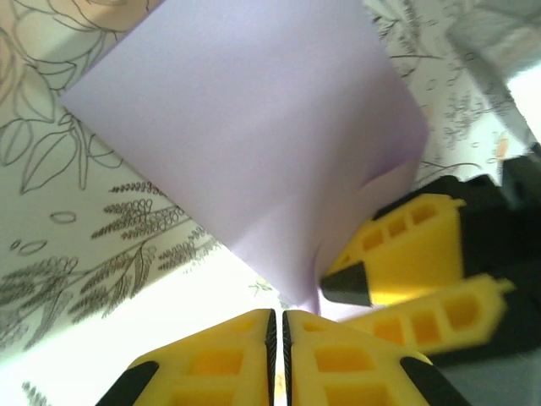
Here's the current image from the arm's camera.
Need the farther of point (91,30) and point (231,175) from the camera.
point (231,175)
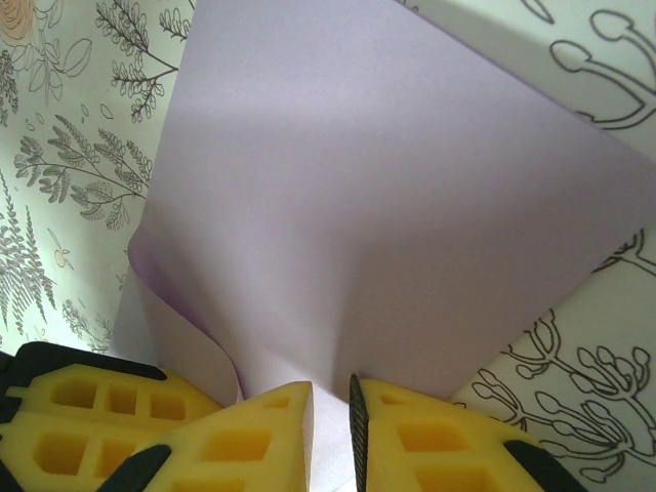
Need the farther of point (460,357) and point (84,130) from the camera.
point (84,130)
